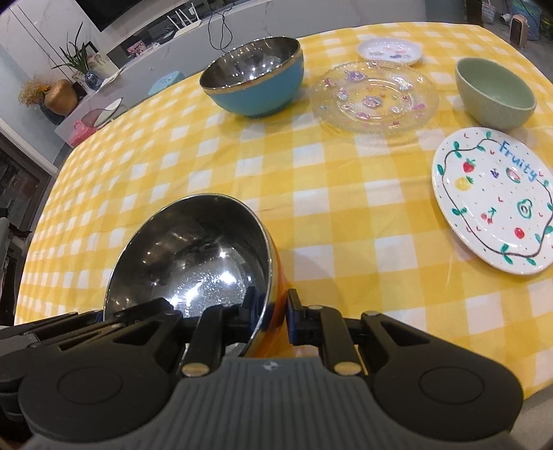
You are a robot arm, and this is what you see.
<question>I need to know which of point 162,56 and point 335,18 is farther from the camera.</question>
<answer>point 162,56</answer>
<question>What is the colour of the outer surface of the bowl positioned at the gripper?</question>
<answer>Orange</answer>
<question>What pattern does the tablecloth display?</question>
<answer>A checked pattern</answer>
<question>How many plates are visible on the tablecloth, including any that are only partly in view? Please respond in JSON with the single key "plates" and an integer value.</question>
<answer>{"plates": 3}</answer>
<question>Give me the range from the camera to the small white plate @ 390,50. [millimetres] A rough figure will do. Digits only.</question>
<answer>285</answer>
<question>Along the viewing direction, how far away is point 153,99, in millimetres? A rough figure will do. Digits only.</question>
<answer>475</answer>
